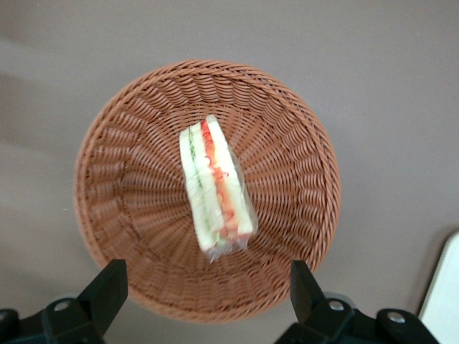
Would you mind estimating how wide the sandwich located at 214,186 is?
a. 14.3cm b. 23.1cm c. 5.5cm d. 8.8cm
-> c
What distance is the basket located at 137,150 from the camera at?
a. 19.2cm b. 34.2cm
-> b
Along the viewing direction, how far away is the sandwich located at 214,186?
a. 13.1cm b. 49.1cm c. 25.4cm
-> c
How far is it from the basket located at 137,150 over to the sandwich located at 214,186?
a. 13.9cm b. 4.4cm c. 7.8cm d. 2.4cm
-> a
